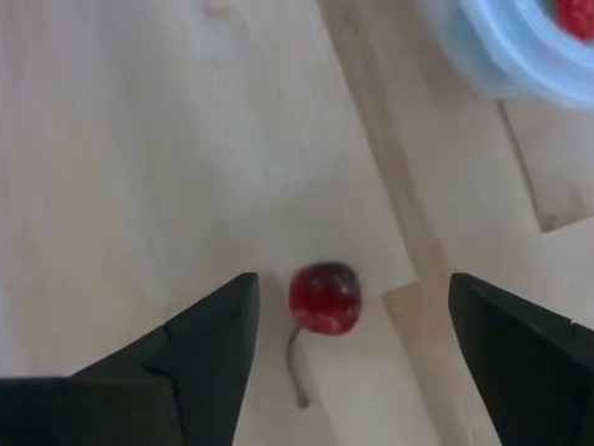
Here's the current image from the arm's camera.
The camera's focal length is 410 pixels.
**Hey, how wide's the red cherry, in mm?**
23

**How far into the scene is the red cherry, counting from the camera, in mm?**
124

